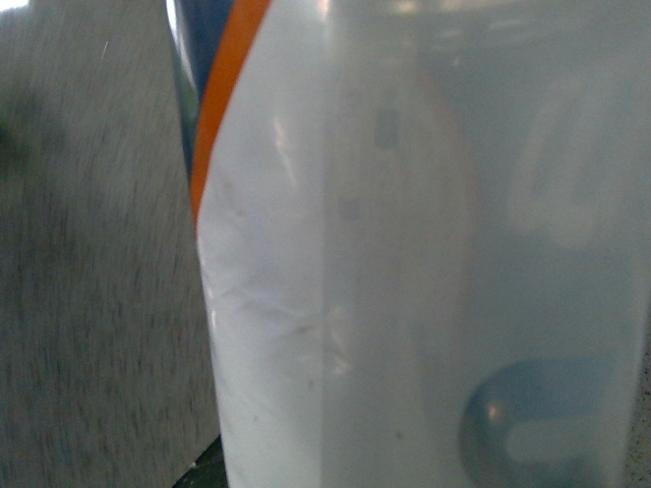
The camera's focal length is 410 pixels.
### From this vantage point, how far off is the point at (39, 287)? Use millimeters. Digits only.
227

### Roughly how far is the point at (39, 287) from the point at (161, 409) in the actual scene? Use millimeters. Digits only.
102

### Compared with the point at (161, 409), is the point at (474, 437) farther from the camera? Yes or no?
No.

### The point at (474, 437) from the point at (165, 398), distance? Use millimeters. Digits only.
181

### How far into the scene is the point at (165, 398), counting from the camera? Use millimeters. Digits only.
206

